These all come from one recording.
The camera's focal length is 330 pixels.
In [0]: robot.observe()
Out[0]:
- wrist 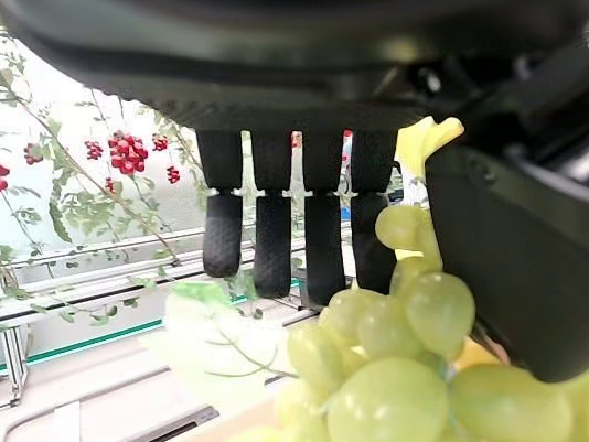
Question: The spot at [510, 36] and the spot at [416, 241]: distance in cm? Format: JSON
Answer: {"value_cm": 6.2}

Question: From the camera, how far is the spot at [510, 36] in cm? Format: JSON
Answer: {"value_cm": 5.1}

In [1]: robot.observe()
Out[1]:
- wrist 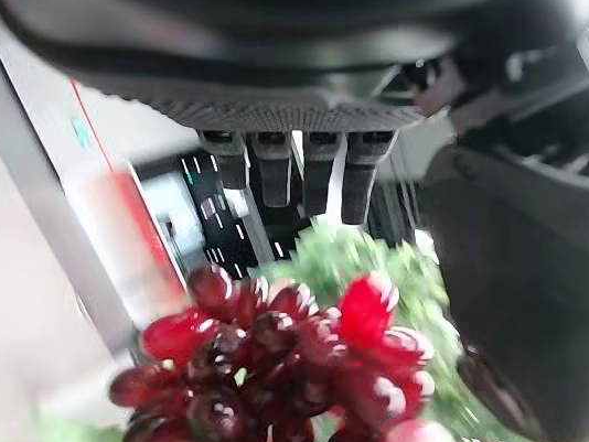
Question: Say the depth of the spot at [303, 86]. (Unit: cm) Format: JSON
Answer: {"value_cm": 6.0}

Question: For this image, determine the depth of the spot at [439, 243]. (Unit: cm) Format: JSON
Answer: {"value_cm": 8.4}

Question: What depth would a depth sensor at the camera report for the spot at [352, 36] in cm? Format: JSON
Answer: {"value_cm": 5.3}

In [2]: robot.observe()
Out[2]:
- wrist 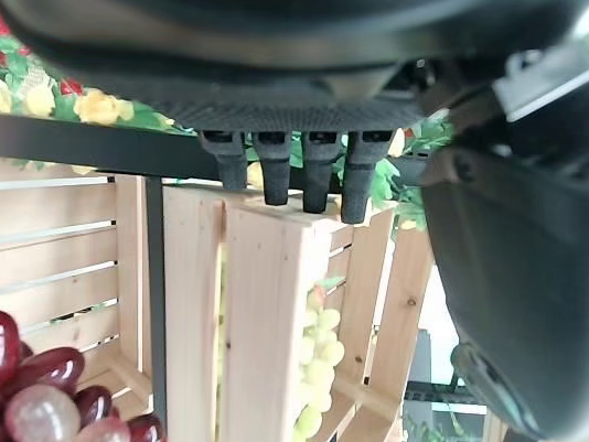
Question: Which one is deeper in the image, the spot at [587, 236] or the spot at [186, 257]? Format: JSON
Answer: {"value": "spot at [186, 257]"}

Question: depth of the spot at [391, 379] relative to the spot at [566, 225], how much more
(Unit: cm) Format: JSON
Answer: {"value_cm": 49.6}

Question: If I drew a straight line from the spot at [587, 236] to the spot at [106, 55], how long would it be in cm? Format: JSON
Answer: {"value_cm": 8.9}

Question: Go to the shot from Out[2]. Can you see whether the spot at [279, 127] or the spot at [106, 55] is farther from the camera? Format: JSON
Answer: {"value": "spot at [279, 127]"}

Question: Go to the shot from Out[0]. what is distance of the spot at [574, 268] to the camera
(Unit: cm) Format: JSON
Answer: {"value_cm": 6.1}

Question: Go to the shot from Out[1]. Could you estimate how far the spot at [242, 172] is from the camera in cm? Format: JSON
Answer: {"value_cm": 15.7}

